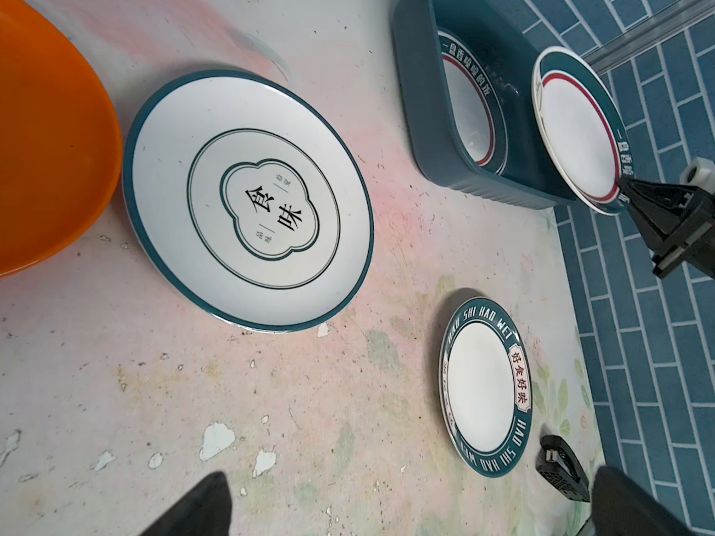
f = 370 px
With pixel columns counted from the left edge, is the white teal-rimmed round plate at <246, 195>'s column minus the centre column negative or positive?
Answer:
negative
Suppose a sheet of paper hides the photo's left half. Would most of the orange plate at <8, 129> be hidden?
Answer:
yes
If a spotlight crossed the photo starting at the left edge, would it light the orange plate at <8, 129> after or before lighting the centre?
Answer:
before
